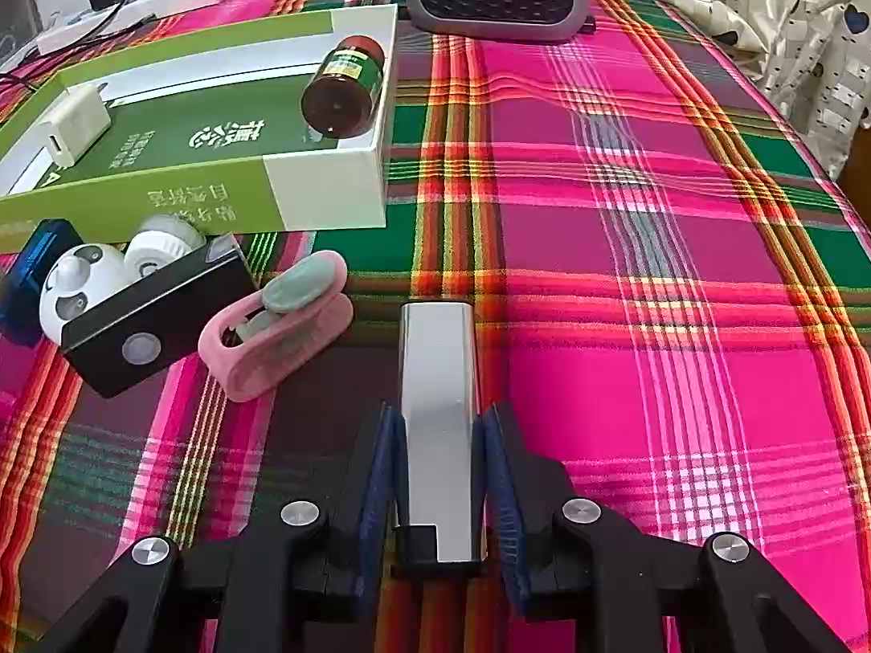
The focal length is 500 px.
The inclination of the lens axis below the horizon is 55 deg.
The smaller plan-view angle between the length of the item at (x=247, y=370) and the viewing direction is 52 deg.
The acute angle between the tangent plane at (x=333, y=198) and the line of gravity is 0 deg.
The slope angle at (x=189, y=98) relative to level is 3 deg.
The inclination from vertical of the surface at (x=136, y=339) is 12 deg.
